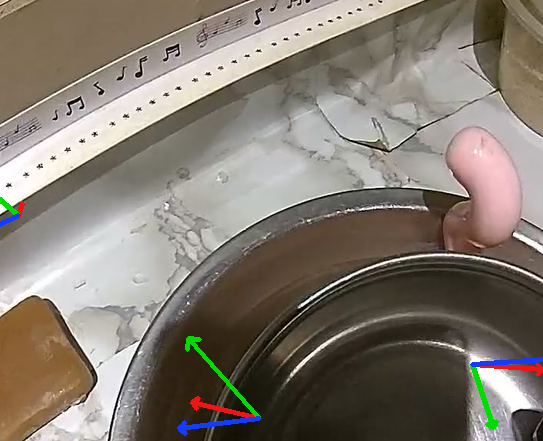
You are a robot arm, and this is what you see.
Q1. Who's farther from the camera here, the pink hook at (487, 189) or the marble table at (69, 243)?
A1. The marble table.

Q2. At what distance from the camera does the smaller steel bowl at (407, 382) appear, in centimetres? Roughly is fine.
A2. 16 cm.

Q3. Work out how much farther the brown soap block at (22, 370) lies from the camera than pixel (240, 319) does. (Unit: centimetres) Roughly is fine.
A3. 3 cm.

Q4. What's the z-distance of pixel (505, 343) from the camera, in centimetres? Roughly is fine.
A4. 16 cm.

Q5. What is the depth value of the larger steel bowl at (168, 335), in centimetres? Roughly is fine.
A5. 17 cm.

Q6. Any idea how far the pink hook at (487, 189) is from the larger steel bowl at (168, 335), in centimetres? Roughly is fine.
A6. 10 cm.

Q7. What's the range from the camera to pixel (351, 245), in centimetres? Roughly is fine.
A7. 18 cm.

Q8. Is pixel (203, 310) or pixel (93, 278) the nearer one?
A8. Pixel (203, 310).

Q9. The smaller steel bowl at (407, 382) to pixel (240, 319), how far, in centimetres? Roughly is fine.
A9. 5 cm.

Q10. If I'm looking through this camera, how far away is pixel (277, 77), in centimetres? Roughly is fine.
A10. 26 cm.

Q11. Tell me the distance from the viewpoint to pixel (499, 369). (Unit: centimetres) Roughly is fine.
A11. 16 cm.

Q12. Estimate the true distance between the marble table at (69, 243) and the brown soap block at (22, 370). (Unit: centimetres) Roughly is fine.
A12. 6 cm.

